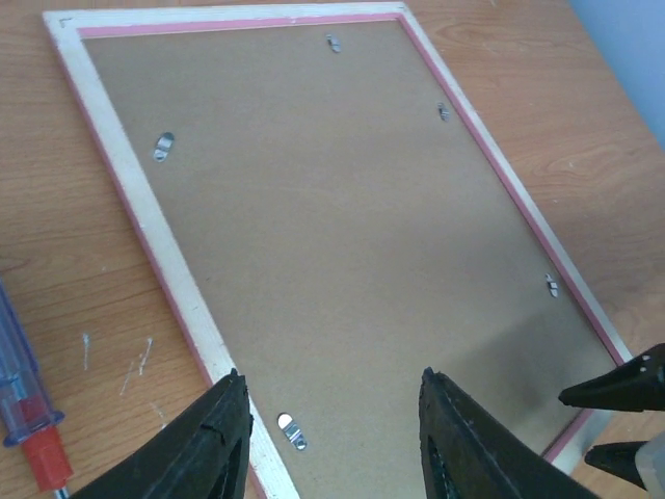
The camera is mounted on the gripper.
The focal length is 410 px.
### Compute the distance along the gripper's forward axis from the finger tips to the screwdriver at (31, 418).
roughly 6.1 cm

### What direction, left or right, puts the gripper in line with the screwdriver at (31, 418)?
left

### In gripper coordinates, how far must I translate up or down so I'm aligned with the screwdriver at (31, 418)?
7.5 cm down

